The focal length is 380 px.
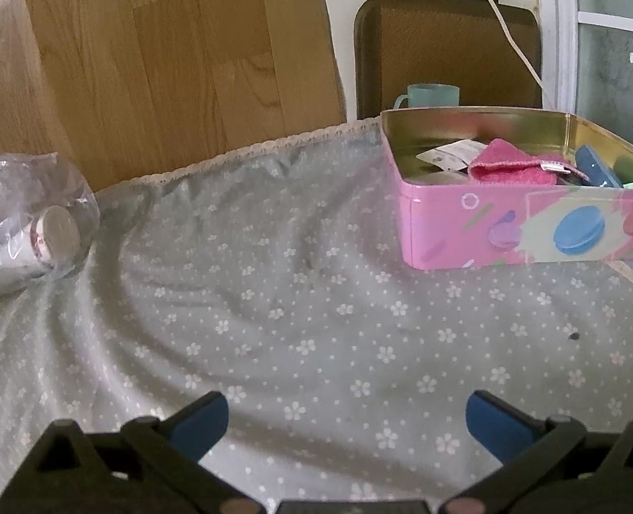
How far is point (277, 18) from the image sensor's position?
0.451m

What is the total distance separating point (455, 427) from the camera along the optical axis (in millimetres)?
171

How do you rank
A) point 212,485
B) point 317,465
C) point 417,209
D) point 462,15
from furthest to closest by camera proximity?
point 462,15 > point 417,209 > point 317,465 > point 212,485

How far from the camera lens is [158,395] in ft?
0.695

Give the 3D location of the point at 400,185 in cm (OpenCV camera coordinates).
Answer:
(6.0, -5.3, 26.9)

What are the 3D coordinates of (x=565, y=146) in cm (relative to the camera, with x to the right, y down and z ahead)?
(37.5, -18.3, 47.5)

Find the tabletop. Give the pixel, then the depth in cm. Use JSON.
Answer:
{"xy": [291, 313], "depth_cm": 26.7}

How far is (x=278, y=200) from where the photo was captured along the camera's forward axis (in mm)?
451

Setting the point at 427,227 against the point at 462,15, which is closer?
the point at 427,227

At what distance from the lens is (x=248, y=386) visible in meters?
0.215

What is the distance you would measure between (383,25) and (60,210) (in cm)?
50.9

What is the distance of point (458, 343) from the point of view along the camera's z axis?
21.6 cm

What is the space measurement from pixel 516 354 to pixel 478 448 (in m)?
0.070

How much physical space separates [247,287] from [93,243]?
26.8 centimetres

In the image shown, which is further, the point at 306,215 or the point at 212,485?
the point at 306,215

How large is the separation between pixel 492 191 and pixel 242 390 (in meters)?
0.211

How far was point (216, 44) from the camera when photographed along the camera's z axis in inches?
17.65

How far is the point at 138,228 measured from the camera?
470mm
